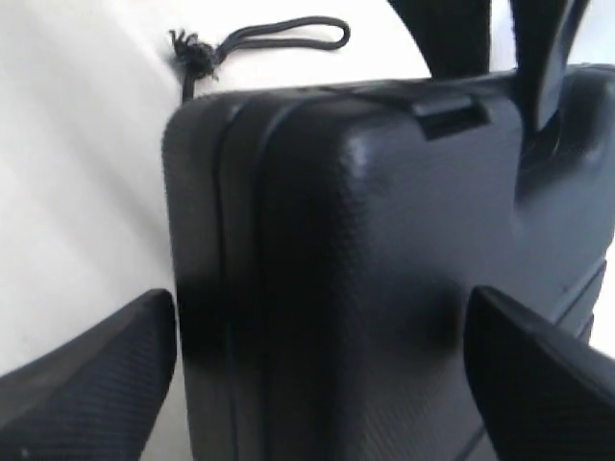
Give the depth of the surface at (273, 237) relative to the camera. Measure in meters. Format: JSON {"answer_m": 0.09}
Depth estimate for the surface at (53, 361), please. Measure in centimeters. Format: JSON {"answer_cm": 8}
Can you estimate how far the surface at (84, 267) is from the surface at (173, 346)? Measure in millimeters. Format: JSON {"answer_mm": 121}
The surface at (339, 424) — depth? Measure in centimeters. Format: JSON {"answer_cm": 9}
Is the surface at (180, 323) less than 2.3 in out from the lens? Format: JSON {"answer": false}
